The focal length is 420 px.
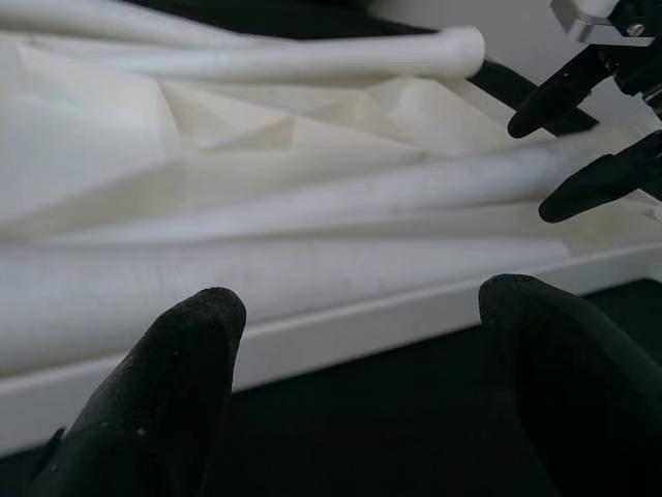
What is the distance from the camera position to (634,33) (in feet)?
0.59

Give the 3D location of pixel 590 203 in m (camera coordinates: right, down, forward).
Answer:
(0.131, -0.024, 0.219)

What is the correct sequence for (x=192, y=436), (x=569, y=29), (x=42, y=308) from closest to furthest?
(x=192, y=436) → (x=42, y=308) → (x=569, y=29)

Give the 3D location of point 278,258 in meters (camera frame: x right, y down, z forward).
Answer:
(-0.024, 0.004, 0.175)

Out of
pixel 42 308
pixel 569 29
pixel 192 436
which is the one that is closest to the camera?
pixel 192 436

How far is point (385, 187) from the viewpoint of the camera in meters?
0.22

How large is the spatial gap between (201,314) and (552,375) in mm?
63

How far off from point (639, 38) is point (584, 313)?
0.547 ft

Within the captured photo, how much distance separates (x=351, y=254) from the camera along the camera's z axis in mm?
190

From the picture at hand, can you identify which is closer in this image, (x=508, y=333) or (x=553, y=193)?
(x=508, y=333)

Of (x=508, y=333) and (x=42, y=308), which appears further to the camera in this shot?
(x=42, y=308)

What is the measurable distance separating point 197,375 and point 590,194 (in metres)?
0.22

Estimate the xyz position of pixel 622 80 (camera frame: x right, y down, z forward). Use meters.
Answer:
(0.148, -0.088, 0.220)

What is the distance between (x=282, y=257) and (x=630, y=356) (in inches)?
5.10

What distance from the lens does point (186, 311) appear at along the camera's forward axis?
0.08 m

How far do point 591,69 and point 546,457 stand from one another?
0.25 meters

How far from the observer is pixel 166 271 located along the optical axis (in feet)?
0.51

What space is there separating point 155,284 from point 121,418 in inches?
3.90

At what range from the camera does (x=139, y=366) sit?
0.07 meters

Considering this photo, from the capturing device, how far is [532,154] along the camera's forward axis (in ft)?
0.82

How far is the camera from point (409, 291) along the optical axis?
0.18 meters

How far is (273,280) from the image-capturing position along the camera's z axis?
0.17 metres
